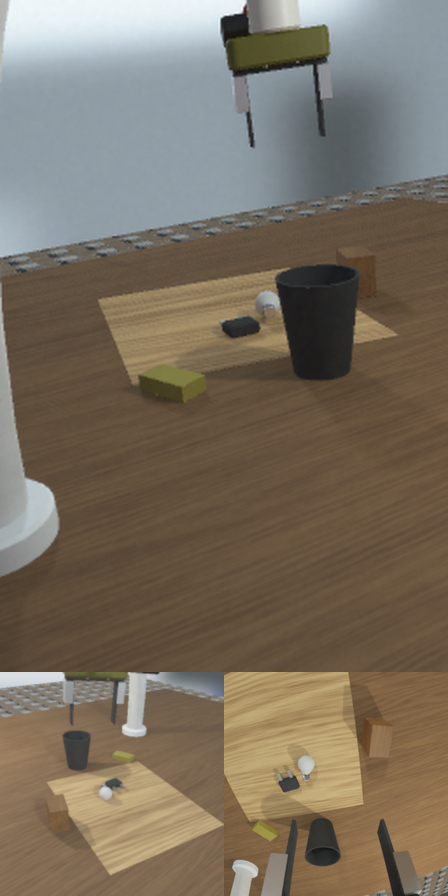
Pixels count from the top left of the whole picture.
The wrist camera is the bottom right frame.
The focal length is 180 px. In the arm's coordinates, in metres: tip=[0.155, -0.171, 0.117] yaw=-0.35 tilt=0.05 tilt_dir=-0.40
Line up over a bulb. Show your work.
Bulb: pixel (306, 766)
Spot straight below the gripper: (328, 747)
Error right in the image ≈ -0.039 m
Error up in the image ≈ -0.023 m
Image right, in the arm's axes = (cos(yaw), sin(yaw)) = (cos(-0.35), sin(-0.35)) = (0.939, -0.343)
Image up, in the arm's axes = (-sin(yaw), cos(yaw)) = (0.343, 0.939)
Move = error right · image right + error up · image up = -0.039 · (0.939, -0.343) + (-0.023) · (0.343, 0.939) = (-0.045, -0.008) m
Target = tip + move = (0.155, -0.171) + (-0.045, -0.008) = (0.110, -0.179) m
Length of the move = √((-0.045)² + (-0.008)²) = 0.046 m
Lined up to begin with (within 0.02 m)? 0.046 ≥ 0.02, so no
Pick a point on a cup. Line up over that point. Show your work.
Cup: pixel (322, 839)
Spot straight below the gripper: (328, 747)
Error right in the image ≈ -0.015 m
Error up in the image ≈ -0.164 m
Image right, in the arm's axes = (cos(yaw), sin(yaw)) = (cos(-0.35), sin(-0.35)) = (0.939, -0.343)
Image up, in the arm's axes = (-sin(yaw), cos(yaw)) = (0.343, 0.939)
Move = error right · image right + error up · image up = -0.015 · (0.939, -0.343) + (-0.164) · (0.343, 0.939) = (-0.070, -0.149) m
Target = tip + move = (0.155, -0.171) + (-0.070, -0.149) = (0.085, -0.320) m
Length of the move = √((-0.070)² + (-0.149)²) = 0.165 m
Lined up to begin with (within 0.02 m)? 0.165 ≥ 0.02, so no
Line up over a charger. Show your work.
Charger: pixel (288, 782)
Spot straight below the gripper: (328, 747)
Error right in the image ≈ -0.077 m
Error up in the image ≈ -0.063 m
Image right, in the arm's axes = (cos(yaw), sin(yaw)) = (cos(-0.35), sin(-0.35)) = (0.939, -0.343)
Image up, in the arm's axes = (-sin(yaw), cos(yaw)) = (0.343, 0.939)
Move = error right · image right + error up · image up = -0.077 · (0.939, -0.343) + (-0.063) · (0.343, 0.939) = (-0.094, -0.033) m
Target = tip + move = (0.155, -0.171) + (-0.094, -0.033) = (0.061, -0.204) m
Length of the move = √((-0.094)² + (-0.033)²) = 0.100 m
Lined up to begin with (within 0.02 m)? 0.100 ≥ 0.02, so no
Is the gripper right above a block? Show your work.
Block: pixel (377, 737)
Spot straight below the gripper: (328, 747)
Error right in the image ≈ 0.074 m
Error up in the image ≈ 0.038 m
Image right, in the arm's axes = (cos(yaw), sin(yaw)) = (cos(-0.35), sin(-0.35)) = (0.939, -0.343)
Image up, in the arm's axes = (-sin(yaw), cos(yaw)) = (0.343, 0.939)
Move = error right · image right + error up · image up = 0.074 · (0.939, -0.343) + 0.038 · (0.343, 0.939) = (0.083, 0.010) m
Target = tip + move = (0.155, -0.171) + (0.083, 0.010) = (0.238, -0.161) m
Length of the move = √(0.083² + 0.010²) = 0.084 m
Lined up (within 0.02 m)? 0.084 ≥ 0.02, so no
